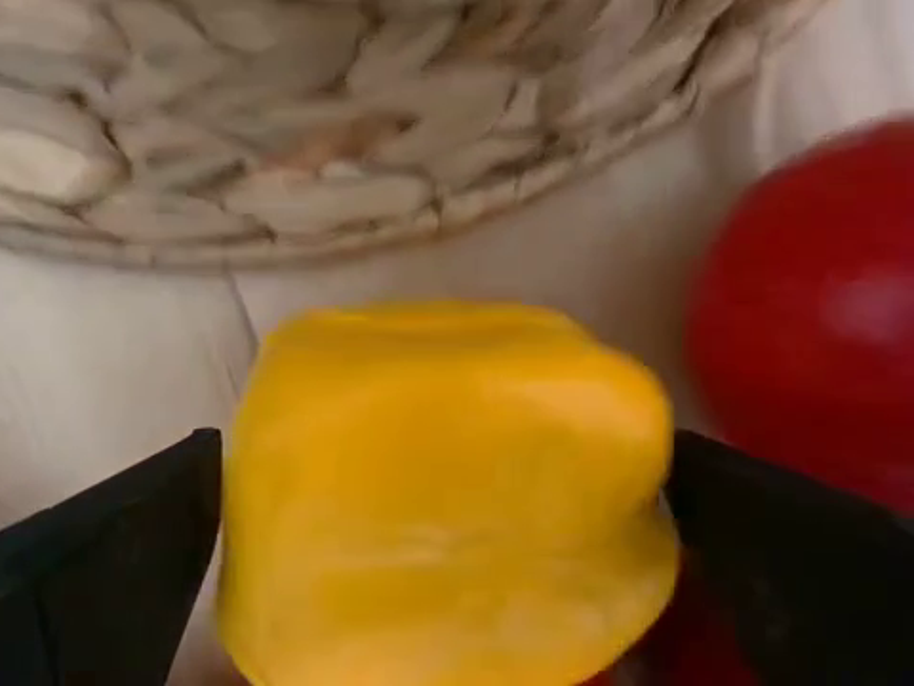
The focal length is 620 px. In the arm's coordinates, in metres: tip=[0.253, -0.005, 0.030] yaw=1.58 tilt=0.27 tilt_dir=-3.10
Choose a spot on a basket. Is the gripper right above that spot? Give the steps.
Basket: at (122, 132)
Going straight down, the gripper lands at: (453, 450)
Error right in the image ≈ -0.069 m
Error up in the image ≈ 0.062 m
Image right, in the arm's axes = (cos(yaw), sin(yaw)) = (cos(1.58), sin(1.58)) = (-0.009, 1.000)
Image up, in the arm's axes = (-sin(yaw), cos(yaw)) = (-1.000, -0.009)
Move = error right * image right + error up * image up = -0.069 * (-0.009, 1.000) + 0.062 * (-1.000, -0.009) = (-0.061, -0.070) m
Goal = tip + move = (0.253, -0.005) + (-0.061, -0.070) = (0.192, -0.075) m
Distance to move = sqrt((-0.061)^2 + (-0.070)^2) = 0.093 m
Lined up (within 0.02 m)? 0.093 >= 0.02, so no
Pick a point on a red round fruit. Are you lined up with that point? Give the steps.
Red round fruit: at (850, 317)
Going straight down, the gripper lands at: (453, 450)
Error right in the image ≈ 0.060 m
Error up in the image ≈ 0.024 m
Image right, in the arm's axes = (cos(yaw), sin(yaw)) = (cos(1.58), sin(1.58)) = (-0.009, 1.000)
Image up, in the arm's axes = (-sin(yaw), cos(yaw)) = (-1.000, -0.009)
Move = error right * image right + error up * image up = 0.060 * (-0.009, 1.000) + 0.024 * (-1.000, -0.009) = (-0.025, 0.060) m
Goal = tip + move = (0.253, -0.005) + (-0.025, 0.060) = (0.228, 0.055) m
Distance to move = sqrt((-0.025)^2 + 0.060^2) = 0.065 m
Lined up (within 0.02 m)? 0.065 >= 0.02, so no
